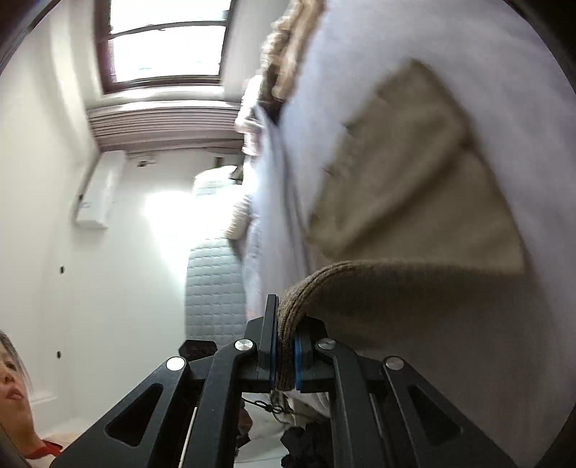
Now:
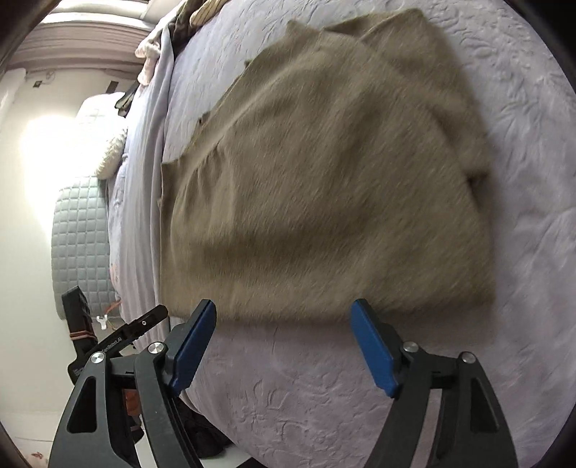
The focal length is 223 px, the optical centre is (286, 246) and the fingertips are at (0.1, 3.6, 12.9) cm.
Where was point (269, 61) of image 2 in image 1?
[364, 119]
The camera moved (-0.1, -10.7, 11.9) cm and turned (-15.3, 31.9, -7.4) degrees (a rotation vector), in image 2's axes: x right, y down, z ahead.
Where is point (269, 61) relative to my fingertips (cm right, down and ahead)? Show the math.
Same point in image 1: (364, 119)
Lens distortion: too large to triangulate
Depth ≈ 17.2 cm
Right of the camera ≈ -1.8 cm
Down from the camera ≈ -19.4 cm
Offset = (right, down, depth) - fingertips = (-1.8, -19.4, 17.2) - (0.1, 3.6, 12.9) = (-1.9, -23.0, 4.3) cm
Would the fingertips close on that exact spot? no
